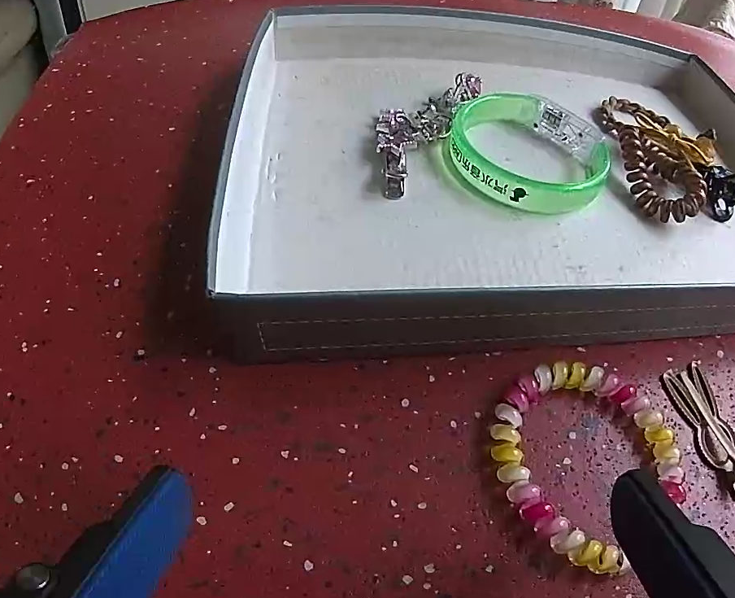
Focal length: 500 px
Q: Which sits in front relative to the camera, pixel (690, 78) or pixel (729, 568)? Reply in plain English.
A: That's pixel (729, 568).
Q: Quick one: pixel (69, 516) nearer the lens than pixel (128, 19)? Yes or no?
A: Yes.
Q: Quick one: depth of pixel (298, 115) (m)? Reply in plain English.
A: The camera is 0.239 m from pixel (298, 115).
Q: Give an estimate of the distance between pixel (69, 516) and pixel (690, 78). In m, please. Reply in plain English.
A: My estimate is 0.419 m.
